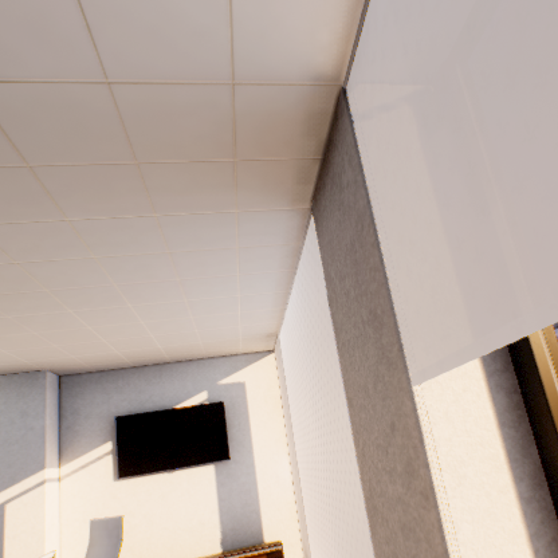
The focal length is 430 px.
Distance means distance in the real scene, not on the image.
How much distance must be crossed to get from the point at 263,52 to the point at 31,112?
3.35ft

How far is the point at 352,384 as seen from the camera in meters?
2.30

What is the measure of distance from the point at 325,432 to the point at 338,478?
577 millimetres

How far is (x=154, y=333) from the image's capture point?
16.4ft

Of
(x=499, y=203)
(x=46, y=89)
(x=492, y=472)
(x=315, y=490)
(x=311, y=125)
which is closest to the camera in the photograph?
(x=492, y=472)

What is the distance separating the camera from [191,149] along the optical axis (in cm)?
235

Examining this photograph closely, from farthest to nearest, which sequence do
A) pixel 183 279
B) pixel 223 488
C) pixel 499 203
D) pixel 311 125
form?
pixel 223 488 > pixel 183 279 > pixel 311 125 > pixel 499 203

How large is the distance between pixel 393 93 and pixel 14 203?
6.89 feet

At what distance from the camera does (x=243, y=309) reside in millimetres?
4651

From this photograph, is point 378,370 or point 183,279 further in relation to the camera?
point 183,279

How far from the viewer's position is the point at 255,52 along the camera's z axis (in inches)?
73.9

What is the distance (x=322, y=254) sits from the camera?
275cm

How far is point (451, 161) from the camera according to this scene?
194 cm

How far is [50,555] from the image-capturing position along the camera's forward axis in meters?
2.03

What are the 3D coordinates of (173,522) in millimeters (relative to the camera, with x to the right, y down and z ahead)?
(-1374, 3221, 5487)

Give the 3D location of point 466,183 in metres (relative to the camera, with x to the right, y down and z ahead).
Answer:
(0.82, -0.41, 1.85)

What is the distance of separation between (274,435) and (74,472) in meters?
2.64

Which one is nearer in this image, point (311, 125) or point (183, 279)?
point (311, 125)

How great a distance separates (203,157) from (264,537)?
5120mm

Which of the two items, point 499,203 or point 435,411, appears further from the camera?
point 499,203

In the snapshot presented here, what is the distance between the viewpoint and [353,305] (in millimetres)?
2158

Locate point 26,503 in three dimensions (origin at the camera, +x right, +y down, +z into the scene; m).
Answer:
(-2.98, 2.69, 5.16)

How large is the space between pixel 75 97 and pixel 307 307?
3310mm
